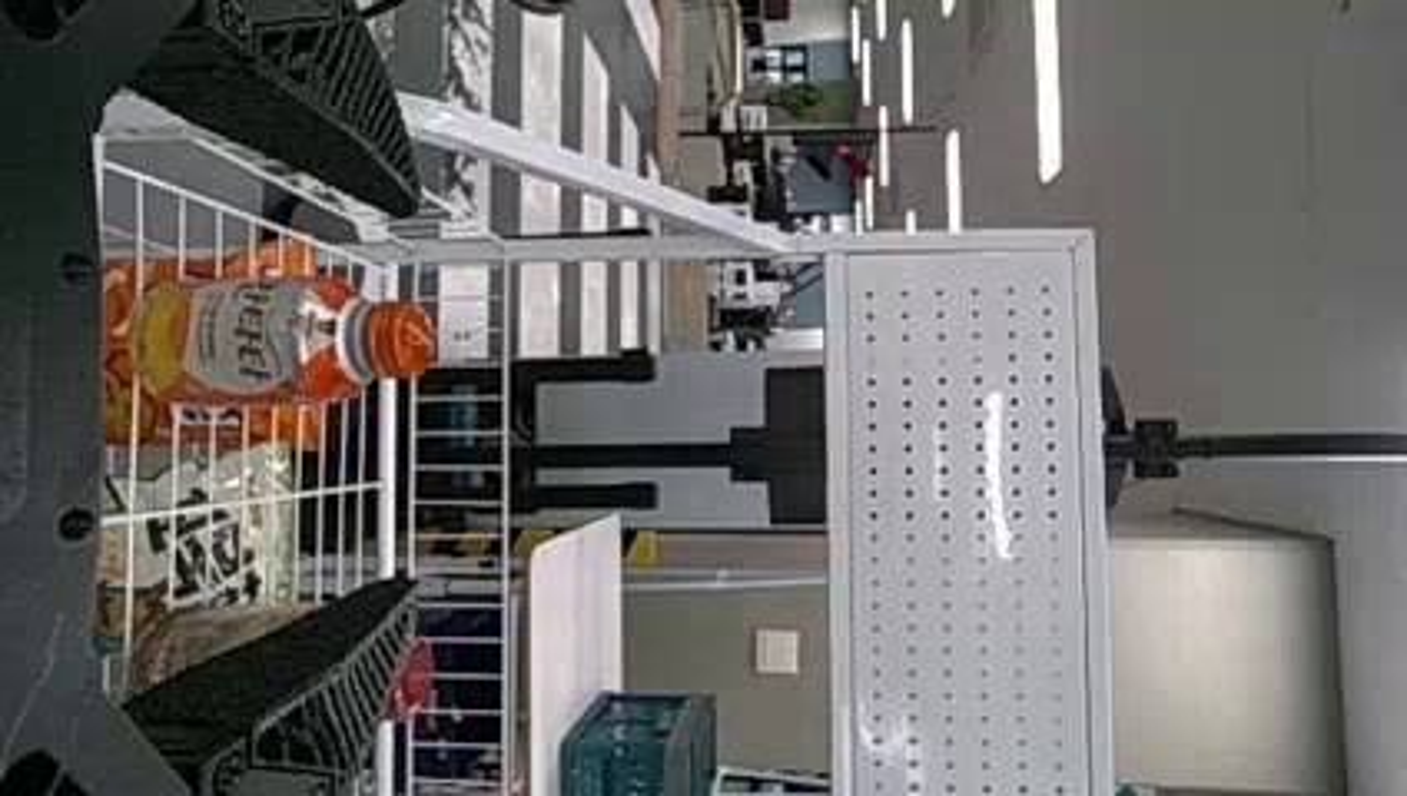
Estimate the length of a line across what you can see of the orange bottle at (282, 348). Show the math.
True size ~ 5.8 cm
Endpoints: (282, 280), (282, 402)
Size in pixels = 402 - 280 = 122 px
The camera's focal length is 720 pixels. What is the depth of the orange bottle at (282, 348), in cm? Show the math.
Distance from the camera = focal length * true size / size in pixels = 720 * 5.8 / 122 = 34.2 cm
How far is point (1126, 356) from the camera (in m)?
2.955
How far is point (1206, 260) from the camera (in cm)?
248.4
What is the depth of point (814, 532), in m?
2.162
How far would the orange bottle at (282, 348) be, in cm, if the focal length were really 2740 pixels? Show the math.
Distance from the camera = focal length * true size / size in pixels = 2740 * 5.8 / 122 = 130.3 cm
